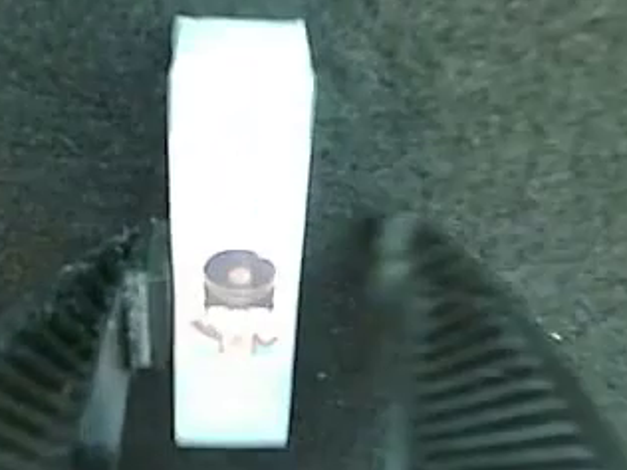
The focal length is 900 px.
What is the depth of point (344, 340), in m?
0.14
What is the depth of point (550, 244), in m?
0.13
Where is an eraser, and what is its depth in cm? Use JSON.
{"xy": [241, 233], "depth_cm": 11.0}
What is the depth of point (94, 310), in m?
0.11
